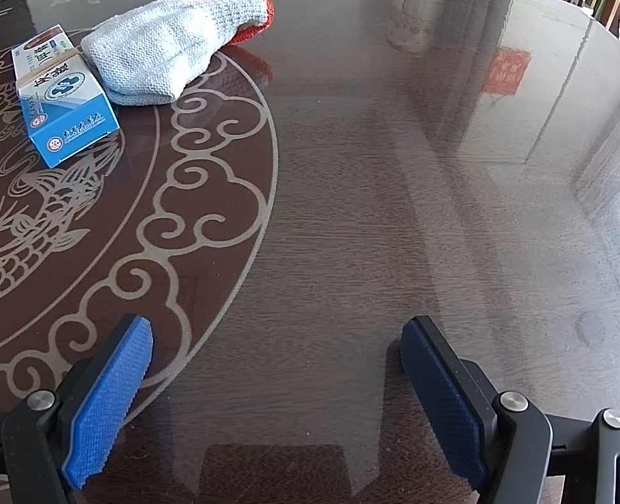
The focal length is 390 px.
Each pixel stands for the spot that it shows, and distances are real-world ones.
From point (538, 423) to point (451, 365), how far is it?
0.094 feet

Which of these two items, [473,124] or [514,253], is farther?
[473,124]

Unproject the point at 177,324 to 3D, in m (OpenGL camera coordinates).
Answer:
(-0.044, -0.025, -0.124)

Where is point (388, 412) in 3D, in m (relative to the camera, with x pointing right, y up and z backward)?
(0.025, -0.051, -0.114)

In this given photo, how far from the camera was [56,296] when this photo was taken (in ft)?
0.405

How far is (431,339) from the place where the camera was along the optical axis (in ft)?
0.341

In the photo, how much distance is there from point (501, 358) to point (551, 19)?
432 mm

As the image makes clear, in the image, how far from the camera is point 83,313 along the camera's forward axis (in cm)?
12.2

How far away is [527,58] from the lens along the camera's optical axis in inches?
10.15

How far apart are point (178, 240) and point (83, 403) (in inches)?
3.21

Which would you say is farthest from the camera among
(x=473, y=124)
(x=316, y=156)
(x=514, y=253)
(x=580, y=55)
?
(x=580, y=55)

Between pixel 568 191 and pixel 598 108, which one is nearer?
pixel 568 191

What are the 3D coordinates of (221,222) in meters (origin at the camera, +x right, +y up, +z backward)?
(-0.034, 0.011, -0.148)

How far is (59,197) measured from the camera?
14.9cm

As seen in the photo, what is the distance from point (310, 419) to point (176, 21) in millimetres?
191

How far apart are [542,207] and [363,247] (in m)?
0.097

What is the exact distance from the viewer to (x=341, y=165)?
0.169 metres

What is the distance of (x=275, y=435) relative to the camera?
0.108 m

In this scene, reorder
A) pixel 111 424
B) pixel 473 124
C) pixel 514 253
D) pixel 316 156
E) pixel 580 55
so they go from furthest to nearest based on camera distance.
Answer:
pixel 580 55
pixel 473 124
pixel 316 156
pixel 514 253
pixel 111 424

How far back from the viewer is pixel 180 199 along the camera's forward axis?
0.153 metres

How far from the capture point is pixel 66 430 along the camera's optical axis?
0.062 m

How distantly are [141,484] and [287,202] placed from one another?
0.116 m

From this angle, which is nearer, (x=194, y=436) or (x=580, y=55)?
(x=194, y=436)
